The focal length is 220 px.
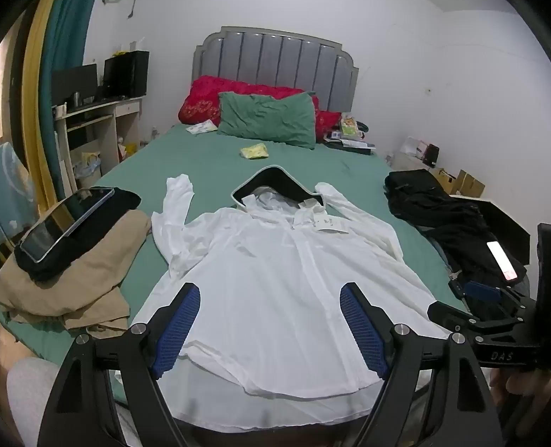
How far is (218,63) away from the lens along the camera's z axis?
149.2 centimetres

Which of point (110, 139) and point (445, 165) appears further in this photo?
point (445, 165)

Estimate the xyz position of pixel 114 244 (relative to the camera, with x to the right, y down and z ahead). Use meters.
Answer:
(-0.308, 0.039, 0.332)

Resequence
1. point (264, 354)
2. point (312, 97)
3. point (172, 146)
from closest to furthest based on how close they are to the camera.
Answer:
point (264, 354), point (172, 146), point (312, 97)

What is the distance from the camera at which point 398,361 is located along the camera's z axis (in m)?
0.057

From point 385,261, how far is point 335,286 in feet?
0.545

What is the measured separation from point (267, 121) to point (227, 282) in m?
1.131

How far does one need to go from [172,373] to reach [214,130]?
1389mm

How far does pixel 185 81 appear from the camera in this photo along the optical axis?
1557 mm

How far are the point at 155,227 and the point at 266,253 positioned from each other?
0.849 ft

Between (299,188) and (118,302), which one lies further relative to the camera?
(299,188)

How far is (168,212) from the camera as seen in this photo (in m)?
0.511

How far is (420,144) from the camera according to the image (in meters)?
1.887

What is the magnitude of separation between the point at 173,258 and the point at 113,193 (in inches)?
8.78

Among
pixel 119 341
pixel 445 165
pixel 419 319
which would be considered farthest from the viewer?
pixel 445 165

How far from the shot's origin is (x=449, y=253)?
505mm

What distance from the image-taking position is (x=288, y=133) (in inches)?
48.02

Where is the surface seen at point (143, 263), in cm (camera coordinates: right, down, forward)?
(-26.3, 7.9, 37.2)

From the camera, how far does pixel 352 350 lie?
11.28 inches

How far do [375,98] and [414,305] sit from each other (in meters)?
2.146

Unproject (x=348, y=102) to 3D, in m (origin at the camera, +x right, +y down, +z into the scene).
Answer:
(0.698, -1.154, 1.770)

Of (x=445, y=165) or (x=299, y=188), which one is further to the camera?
(x=445, y=165)

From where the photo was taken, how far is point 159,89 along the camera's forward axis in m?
1.548
